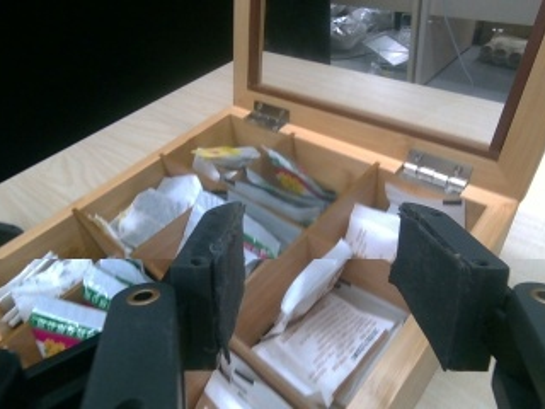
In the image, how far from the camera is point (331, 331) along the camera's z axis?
0.605ft

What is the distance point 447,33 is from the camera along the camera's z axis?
160.8 cm

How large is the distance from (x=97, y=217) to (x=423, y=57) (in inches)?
65.63

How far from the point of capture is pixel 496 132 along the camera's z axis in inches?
7.35

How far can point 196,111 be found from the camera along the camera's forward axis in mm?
479

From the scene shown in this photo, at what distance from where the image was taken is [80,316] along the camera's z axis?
18.1 centimetres

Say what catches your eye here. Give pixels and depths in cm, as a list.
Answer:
- white sachet [310, 285]: 19.5 cm

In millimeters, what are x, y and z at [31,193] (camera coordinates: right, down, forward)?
(-257, -12, 403)

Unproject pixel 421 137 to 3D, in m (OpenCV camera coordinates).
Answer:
(0.089, -0.040, 0.217)

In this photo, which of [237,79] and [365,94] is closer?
[365,94]

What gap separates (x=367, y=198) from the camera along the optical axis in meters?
0.230

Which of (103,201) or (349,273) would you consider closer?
(349,273)

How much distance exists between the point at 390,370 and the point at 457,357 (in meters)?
0.074

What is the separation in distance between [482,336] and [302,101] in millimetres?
224

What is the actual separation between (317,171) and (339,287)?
3.61 inches

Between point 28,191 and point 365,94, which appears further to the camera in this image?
point 28,191

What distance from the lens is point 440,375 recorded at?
0.202 metres

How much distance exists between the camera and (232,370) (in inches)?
6.30
